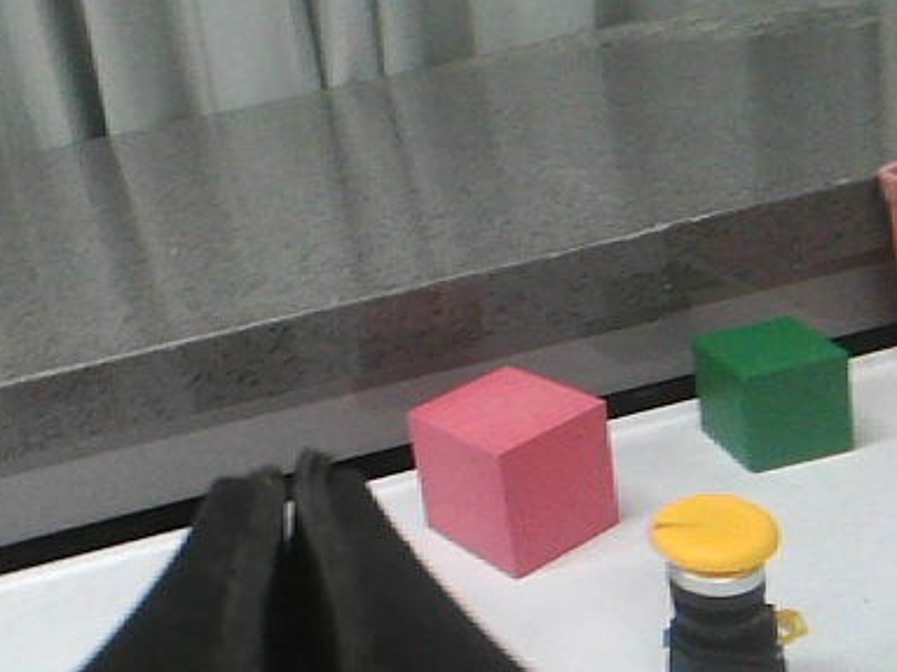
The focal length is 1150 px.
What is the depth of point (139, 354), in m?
0.531
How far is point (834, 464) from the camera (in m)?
0.510
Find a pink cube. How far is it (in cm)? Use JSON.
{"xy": [514, 446], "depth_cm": 46.0}
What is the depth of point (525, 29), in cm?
119.6
